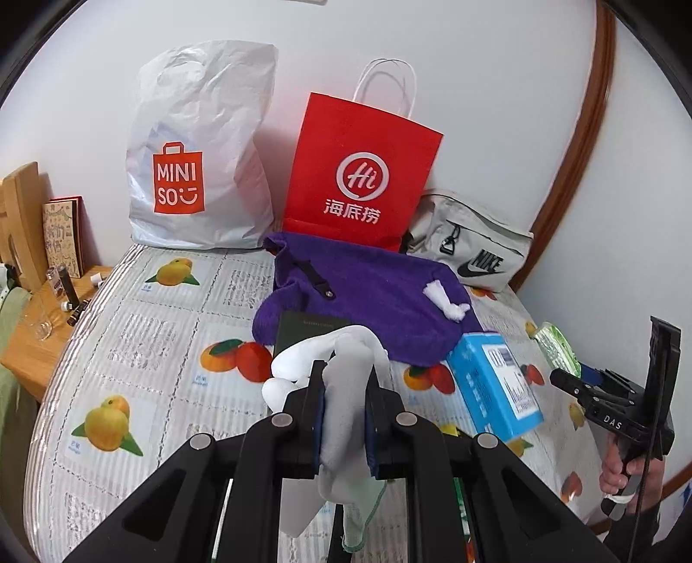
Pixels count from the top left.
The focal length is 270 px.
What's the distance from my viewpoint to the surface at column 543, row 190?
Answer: 573 mm
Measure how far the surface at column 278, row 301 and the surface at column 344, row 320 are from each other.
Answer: 84 mm
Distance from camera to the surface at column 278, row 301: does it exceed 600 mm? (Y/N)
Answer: N
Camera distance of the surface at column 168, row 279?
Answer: 324 mm
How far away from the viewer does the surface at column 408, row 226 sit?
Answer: 509 mm
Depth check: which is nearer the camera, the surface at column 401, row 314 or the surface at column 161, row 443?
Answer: The surface at column 161, row 443
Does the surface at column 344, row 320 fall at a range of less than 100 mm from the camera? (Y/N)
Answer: N
